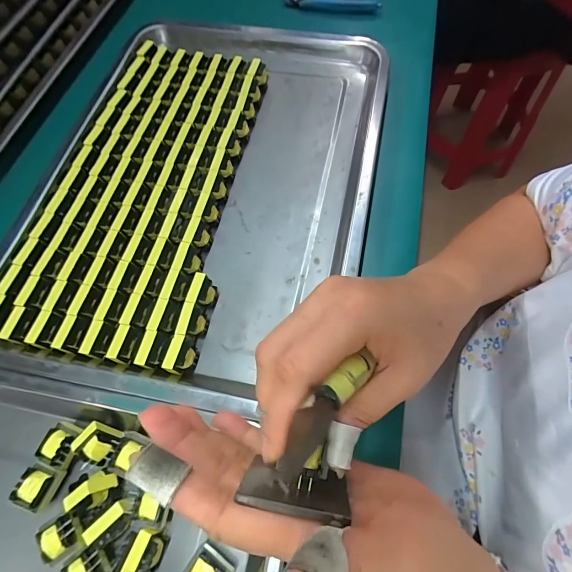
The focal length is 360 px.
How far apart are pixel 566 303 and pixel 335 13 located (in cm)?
42.3

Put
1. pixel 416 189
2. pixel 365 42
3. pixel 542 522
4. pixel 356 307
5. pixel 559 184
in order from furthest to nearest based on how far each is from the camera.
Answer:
pixel 416 189 → pixel 365 42 → pixel 559 184 → pixel 542 522 → pixel 356 307

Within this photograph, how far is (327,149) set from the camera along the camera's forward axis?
34.0 cm

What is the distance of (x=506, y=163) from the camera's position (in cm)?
123.9

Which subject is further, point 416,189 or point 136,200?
point 416,189

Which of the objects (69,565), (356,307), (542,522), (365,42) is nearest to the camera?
(356,307)

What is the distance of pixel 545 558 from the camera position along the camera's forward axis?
7.83 inches

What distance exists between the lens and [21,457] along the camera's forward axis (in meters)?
0.269

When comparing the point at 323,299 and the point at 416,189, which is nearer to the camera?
the point at 323,299

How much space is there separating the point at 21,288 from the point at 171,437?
19.8cm

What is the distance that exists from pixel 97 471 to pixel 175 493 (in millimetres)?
131

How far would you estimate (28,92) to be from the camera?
0.399 m

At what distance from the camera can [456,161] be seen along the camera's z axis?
48.15 inches

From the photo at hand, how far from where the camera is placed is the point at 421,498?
177 mm

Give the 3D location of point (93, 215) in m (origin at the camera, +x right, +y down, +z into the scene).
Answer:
(-0.159, -0.061, 0.315)

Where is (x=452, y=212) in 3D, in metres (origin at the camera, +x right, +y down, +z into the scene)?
(0.708, -0.315, 1.411)

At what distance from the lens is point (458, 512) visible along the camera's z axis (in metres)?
0.296

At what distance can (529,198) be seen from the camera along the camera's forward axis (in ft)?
0.953

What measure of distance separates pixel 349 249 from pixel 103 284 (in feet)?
0.629

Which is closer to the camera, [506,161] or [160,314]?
[160,314]

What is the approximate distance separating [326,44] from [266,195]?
19.5cm

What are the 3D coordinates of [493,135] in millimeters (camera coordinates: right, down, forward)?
(717, -522, 1127)

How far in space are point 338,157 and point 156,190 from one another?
168 millimetres
